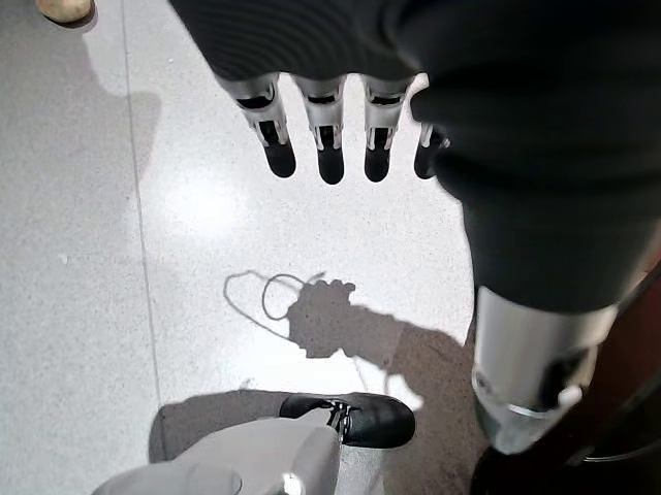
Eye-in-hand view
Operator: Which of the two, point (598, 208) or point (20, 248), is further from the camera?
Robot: point (20, 248)
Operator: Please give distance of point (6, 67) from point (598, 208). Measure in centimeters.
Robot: roughly 89.5 centimetres
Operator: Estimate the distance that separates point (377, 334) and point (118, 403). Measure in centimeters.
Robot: roughly 37.9 centimetres
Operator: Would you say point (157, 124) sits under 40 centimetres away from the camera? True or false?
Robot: false
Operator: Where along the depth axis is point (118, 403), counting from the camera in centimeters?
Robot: roughly 44.9 centimetres
